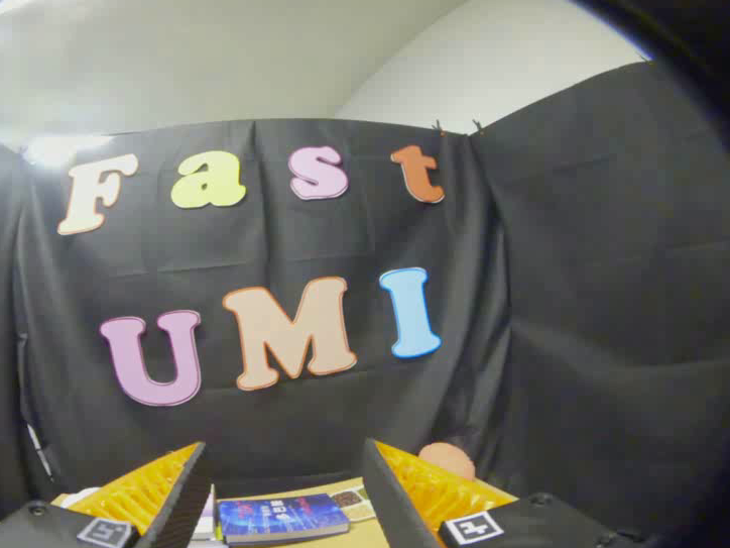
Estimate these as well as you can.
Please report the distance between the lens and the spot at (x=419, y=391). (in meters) 1.04 m
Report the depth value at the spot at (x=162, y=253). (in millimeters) 880 mm
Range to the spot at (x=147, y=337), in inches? 32 in
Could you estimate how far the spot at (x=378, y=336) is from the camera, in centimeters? 105 cm
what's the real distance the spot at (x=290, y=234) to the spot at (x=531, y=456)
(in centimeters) 124 cm
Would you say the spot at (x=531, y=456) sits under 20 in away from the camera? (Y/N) N
